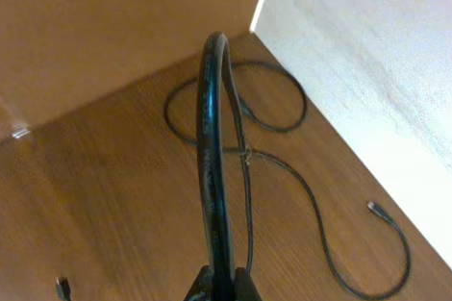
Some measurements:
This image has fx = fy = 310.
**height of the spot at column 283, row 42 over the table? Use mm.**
41

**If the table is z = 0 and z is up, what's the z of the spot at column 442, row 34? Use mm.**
226

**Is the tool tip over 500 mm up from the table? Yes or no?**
No.

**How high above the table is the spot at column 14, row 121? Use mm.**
24

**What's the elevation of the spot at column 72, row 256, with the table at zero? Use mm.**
0

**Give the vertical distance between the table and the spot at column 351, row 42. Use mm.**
136

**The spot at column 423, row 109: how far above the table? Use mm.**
150

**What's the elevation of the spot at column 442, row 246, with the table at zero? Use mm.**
17

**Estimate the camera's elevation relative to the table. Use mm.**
436

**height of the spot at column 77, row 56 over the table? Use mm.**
92

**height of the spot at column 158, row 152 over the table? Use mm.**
0

